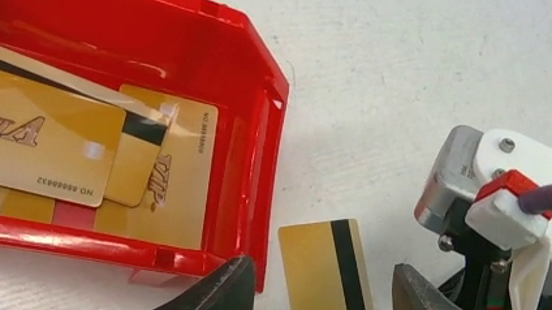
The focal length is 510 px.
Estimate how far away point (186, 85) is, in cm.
28.0
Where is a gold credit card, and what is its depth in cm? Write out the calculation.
Pixel: (0, 129)
Edges: (2, 185), (28, 80)
Apparent size = sqrt((28 - 2)**2 + (185 - 80)**2) = 108 px
True size ~ 5.3 cm
Distance = focal length * true size / apparent size = 510 * 5.3 / 108 = 25.0 cm
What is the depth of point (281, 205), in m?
0.304
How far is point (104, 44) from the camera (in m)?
0.247
